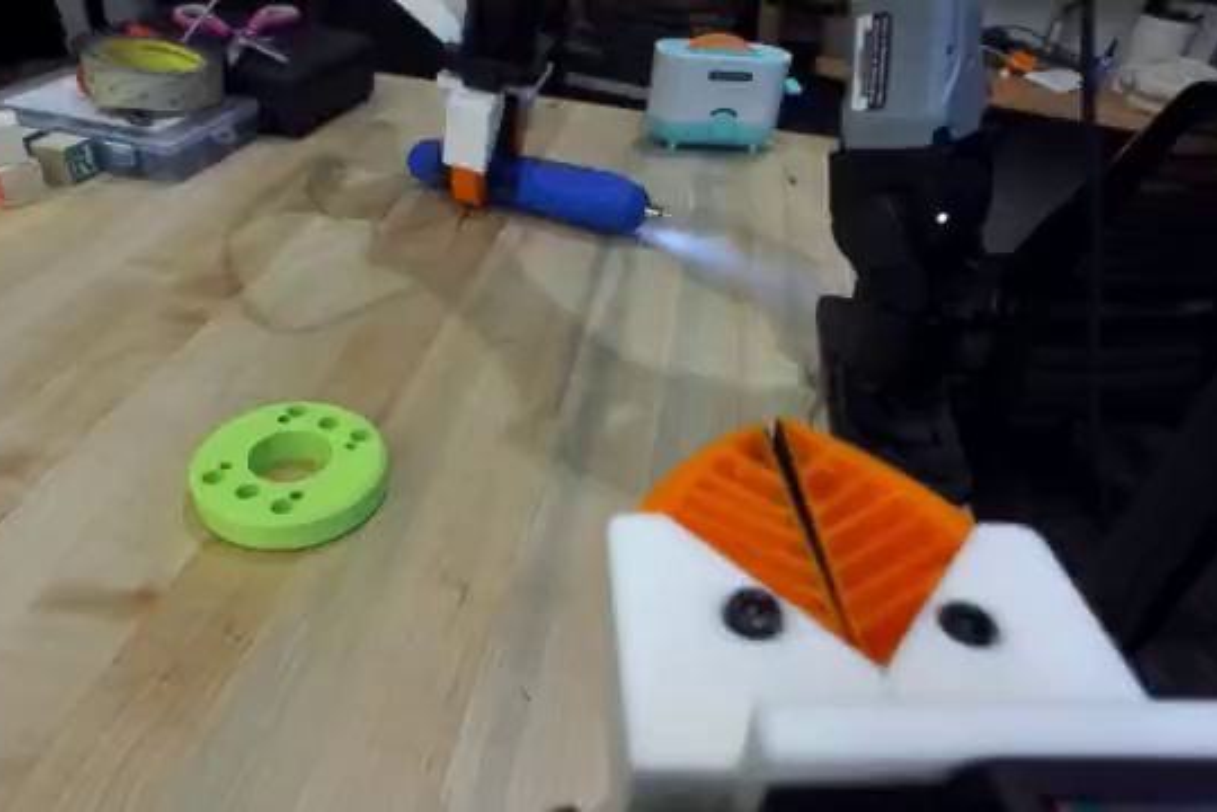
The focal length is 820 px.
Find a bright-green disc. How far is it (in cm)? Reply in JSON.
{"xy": [289, 465], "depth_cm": 40.3}
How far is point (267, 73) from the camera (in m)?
0.720
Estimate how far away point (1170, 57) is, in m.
1.484
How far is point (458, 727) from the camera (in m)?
0.303
